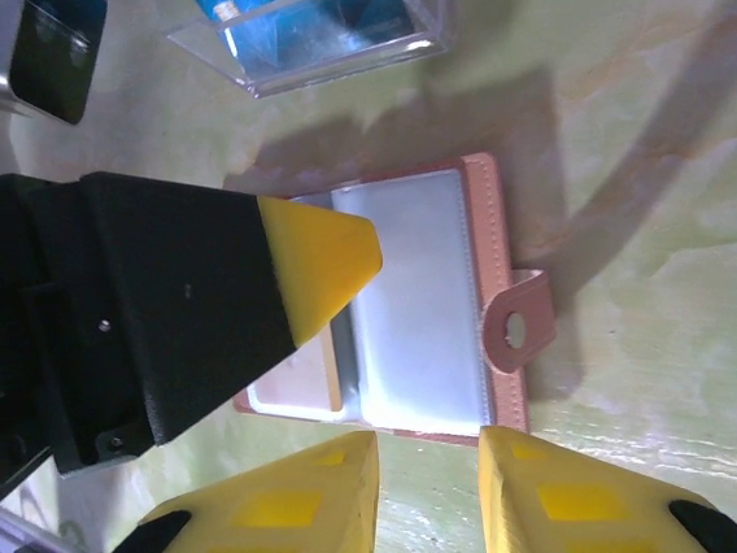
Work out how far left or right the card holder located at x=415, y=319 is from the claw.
left: 3 millimeters
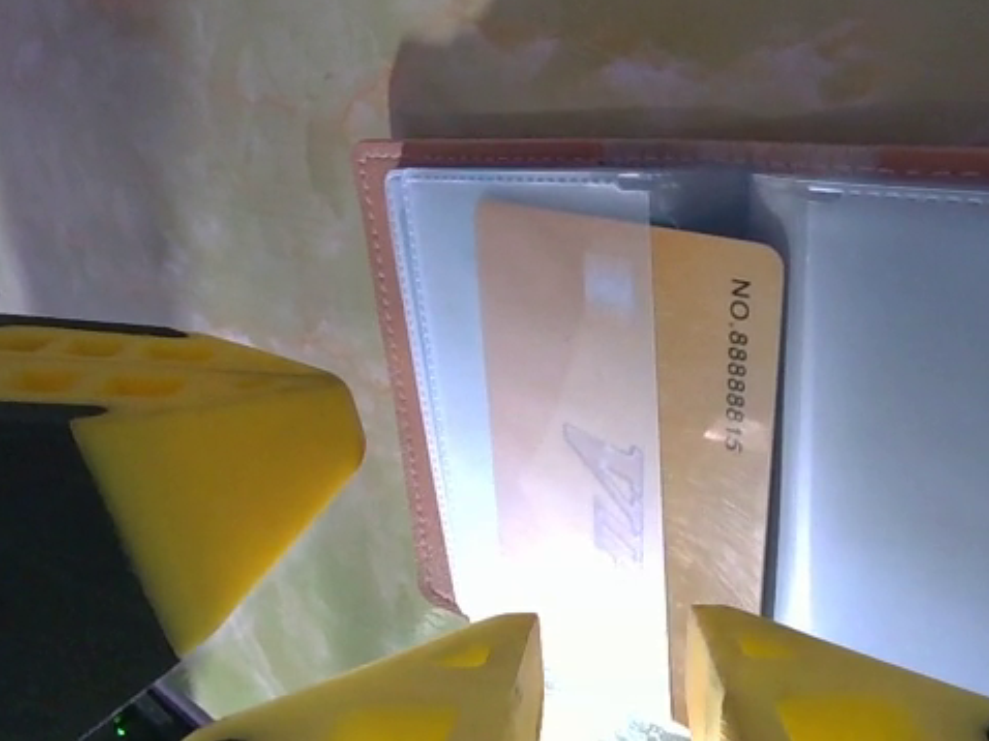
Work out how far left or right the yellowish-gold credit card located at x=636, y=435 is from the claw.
right: 4 millimeters
